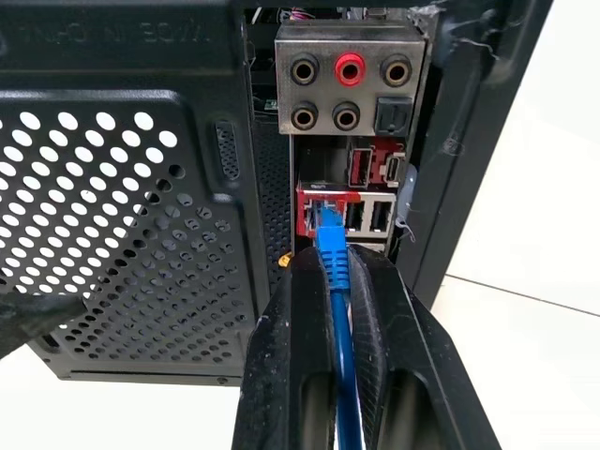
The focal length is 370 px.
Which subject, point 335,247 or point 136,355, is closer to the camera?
point 335,247

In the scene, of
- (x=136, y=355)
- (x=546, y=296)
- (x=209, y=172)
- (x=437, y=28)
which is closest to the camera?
(x=437, y=28)

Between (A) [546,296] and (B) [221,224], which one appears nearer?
(B) [221,224]

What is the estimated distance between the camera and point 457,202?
117 mm

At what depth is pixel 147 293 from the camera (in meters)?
0.15

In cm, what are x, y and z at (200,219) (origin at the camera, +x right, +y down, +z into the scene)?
(-3.2, -0.2, 12.3)

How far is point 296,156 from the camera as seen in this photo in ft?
0.41

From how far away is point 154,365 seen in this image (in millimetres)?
191

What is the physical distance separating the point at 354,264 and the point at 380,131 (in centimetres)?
4.1

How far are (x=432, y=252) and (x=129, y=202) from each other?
0.10m

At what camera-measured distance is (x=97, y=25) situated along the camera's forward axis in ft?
0.28

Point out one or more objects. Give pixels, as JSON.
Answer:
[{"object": "blue ethernet cable", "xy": [335, 281]}]

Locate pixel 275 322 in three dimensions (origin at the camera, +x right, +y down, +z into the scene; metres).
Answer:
(-0.004, 0.018, 0.067)

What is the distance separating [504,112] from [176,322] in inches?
5.79

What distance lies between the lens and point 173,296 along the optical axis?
0.499 ft

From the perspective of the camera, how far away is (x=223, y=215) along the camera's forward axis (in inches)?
4.81

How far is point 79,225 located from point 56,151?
0.097ft

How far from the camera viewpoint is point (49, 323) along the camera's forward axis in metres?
0.11
